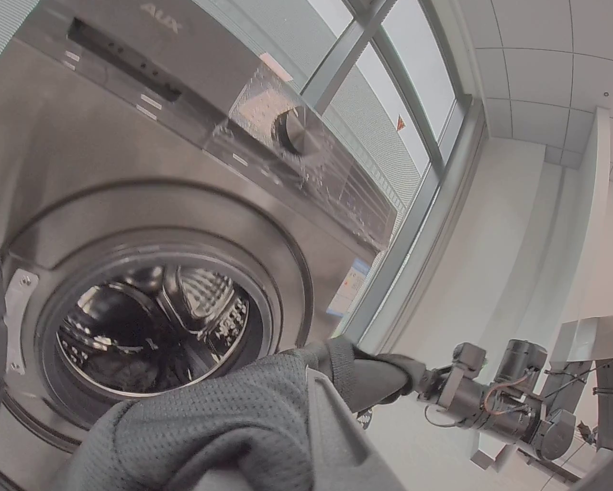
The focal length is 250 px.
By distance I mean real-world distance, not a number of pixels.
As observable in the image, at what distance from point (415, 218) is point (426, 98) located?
40.96 inches

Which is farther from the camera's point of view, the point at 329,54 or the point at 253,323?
the point at 329,54

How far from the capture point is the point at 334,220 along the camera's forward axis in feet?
1.169

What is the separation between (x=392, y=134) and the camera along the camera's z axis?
166.1cm

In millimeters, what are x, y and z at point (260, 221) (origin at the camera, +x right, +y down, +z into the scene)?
(-55, -29, 293)

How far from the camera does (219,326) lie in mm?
635

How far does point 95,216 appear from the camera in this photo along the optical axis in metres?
0.181

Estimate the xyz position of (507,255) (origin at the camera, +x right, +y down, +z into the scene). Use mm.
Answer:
(1975, 100, 2054)

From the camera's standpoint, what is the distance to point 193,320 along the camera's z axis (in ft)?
1.981

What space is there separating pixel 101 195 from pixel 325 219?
26.9cm

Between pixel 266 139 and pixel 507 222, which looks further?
pixel 507 222

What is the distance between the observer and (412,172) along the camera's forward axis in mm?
2022

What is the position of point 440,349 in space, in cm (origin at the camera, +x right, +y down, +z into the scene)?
(130.1, 100.7, 214.1)

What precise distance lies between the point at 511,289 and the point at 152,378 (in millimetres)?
2743

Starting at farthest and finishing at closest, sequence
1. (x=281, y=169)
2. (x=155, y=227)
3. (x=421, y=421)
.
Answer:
1. (x=421, y=421)
2. (x=281, y=169)
3. (x=155, y=227)

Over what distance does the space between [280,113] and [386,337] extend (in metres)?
2.173

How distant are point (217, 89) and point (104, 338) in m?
0.618

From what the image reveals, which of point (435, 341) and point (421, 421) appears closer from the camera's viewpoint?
point (421, 421)

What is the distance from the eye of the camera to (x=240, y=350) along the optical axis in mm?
412

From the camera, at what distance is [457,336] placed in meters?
2.101

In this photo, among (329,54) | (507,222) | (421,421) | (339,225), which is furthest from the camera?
(507,222)

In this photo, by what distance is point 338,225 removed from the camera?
1.202 feet

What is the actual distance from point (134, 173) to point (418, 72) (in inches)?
84.65
